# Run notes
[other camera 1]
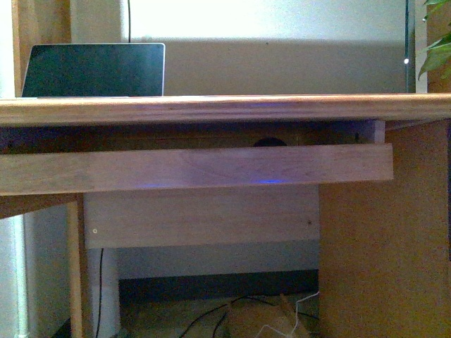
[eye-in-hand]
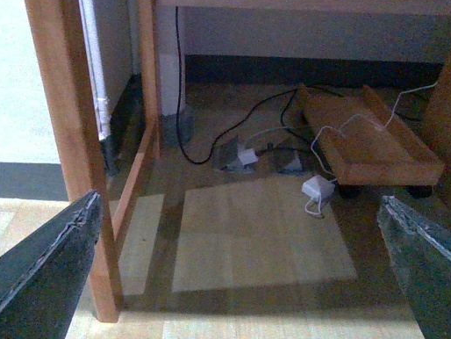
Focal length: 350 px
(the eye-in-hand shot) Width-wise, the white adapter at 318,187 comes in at 62 mm.
